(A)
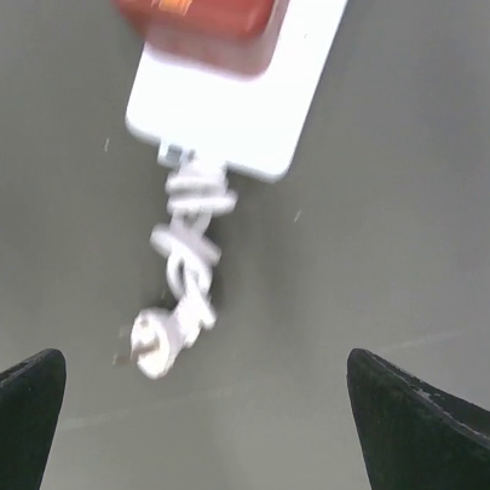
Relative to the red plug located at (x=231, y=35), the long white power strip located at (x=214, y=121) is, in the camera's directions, 0.6 cm left, 0.7 cm down and 5.9 cm forward.
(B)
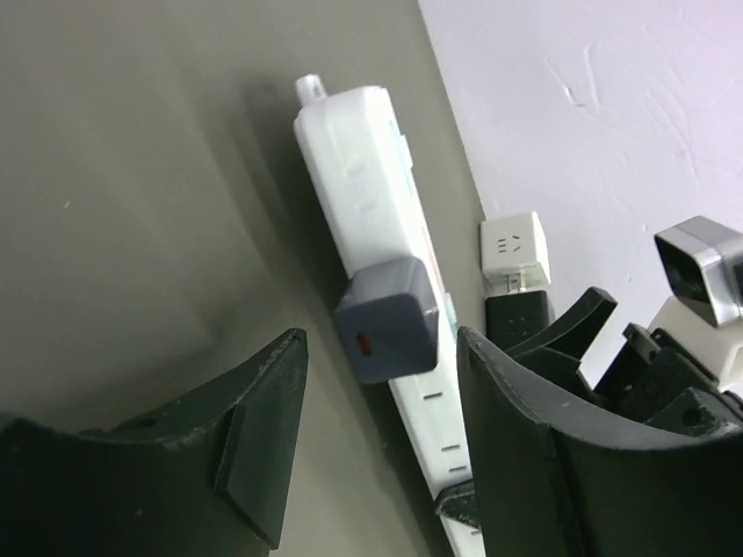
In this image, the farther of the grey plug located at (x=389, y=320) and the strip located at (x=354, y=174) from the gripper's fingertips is the strip.
